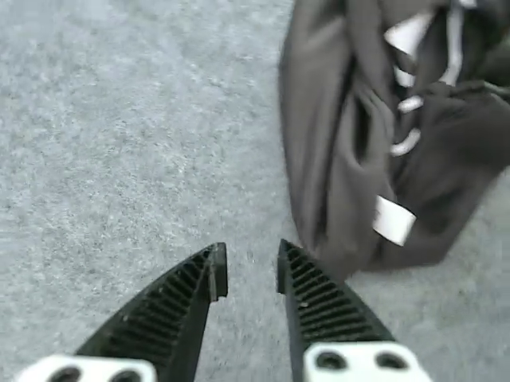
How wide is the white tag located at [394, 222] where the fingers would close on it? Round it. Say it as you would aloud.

two centimetres

